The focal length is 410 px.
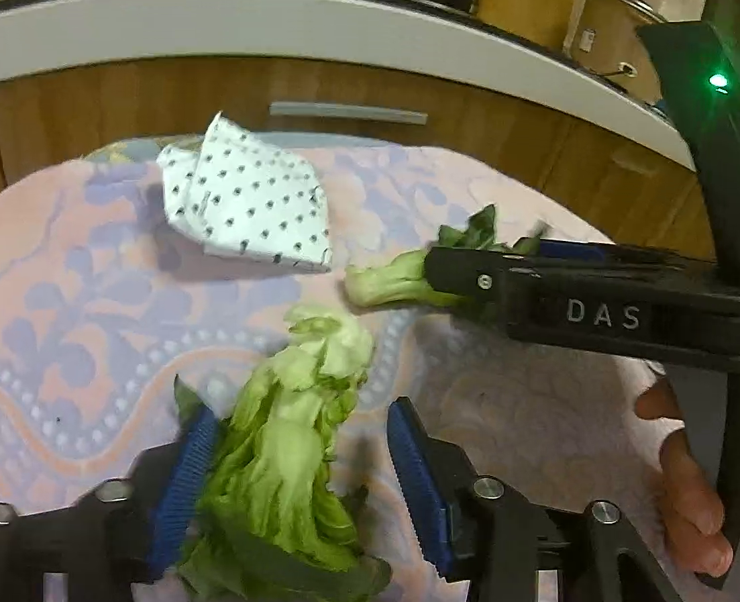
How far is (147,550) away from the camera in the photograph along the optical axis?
0.056m

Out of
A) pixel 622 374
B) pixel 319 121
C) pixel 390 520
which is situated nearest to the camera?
pixel 390 520

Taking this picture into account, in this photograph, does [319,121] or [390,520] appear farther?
[319,121]

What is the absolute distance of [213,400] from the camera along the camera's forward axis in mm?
128

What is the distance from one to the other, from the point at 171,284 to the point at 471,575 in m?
0.148

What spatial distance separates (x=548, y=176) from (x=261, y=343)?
18.53 inches

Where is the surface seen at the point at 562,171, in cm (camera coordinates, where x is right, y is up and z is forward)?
(26.3, 17.0, 49.0)

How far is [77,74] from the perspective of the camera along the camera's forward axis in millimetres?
203

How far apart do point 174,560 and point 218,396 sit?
69mm

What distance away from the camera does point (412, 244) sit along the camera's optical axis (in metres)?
0.216

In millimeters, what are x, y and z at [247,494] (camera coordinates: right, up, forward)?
(-29, -48, 90)

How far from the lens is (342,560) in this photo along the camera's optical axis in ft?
0.294

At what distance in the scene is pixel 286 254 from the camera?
0.167 meters

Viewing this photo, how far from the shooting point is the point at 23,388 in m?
0.103

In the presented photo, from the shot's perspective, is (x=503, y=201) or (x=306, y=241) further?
(x=503, y=201)

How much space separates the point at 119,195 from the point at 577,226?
0.321m

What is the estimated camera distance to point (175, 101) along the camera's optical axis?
0.840 ft

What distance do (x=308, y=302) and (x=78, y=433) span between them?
0.103 metres

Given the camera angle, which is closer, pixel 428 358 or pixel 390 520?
pixel 390 520

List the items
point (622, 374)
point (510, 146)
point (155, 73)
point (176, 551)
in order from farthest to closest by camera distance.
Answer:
point (510, 146), point (155, 73), point (622, 374), point (176, 551)

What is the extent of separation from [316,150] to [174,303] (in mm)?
153

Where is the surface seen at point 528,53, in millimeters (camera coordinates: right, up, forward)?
(164, 237, 328)

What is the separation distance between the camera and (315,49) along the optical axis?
26.4cm
